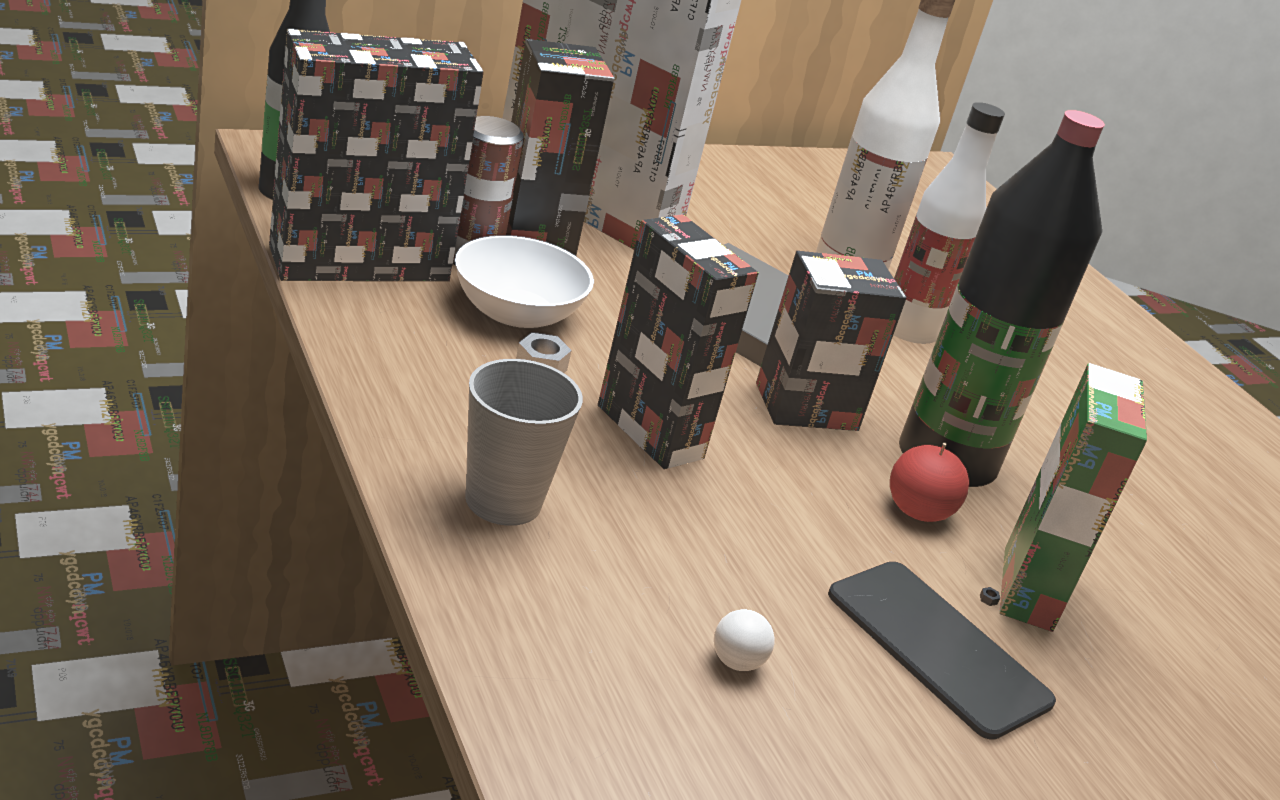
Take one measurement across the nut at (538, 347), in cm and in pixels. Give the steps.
Real span ~ 4.3 cm
Endpoints: (519, 342), (569, 357)
Apparent span = sqrt((569 - 519)**2 + (357 - 342)**2) = 52 px
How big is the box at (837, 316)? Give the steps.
Real span ~ 14.8 cm
Endpoints: (804, 426), (856, 257)
Apparent span = sqrt((856 - 804)**2 + (426 - 257)**2) = 177 px
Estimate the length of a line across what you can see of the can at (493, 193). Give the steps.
Real span ~ 4.3 cm
Endpoints: (465, 189), (512, 197)
Apparent span = sqrt((512 - 465)**2 + (197 - 189)**2) = 48 px
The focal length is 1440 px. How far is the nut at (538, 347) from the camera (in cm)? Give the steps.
Distance from the camera = focal length * real span / apparent span = 1440 * 4.3 / 52 = 119.1 cm
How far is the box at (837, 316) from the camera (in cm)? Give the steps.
Distance from the camera = focal length * real span / apparent span = 1440 * 14.8 / 177 = 120.4 cm
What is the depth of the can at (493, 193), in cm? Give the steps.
Distance from the camera = focal length * real span / apparent span = 1440 * 4.3 / 48 = 129.0 cm
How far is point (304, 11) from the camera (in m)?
1.270
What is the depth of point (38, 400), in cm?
229.5
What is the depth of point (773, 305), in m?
1.339
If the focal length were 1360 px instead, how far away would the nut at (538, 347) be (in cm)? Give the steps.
Distance from the camera = focal length * real span / apparent span = 1360 * 4.3 / 52 = 112.5 cm
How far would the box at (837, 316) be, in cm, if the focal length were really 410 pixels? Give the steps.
Distance from the camera = focal length * real span / apparent span = 410 * 14.8 / 177 = 34.3 cm
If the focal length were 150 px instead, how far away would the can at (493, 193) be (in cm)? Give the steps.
Distance from the camera = focal length * real span / apparent span = 150 * 4.3 / 48 = 13.4 cm
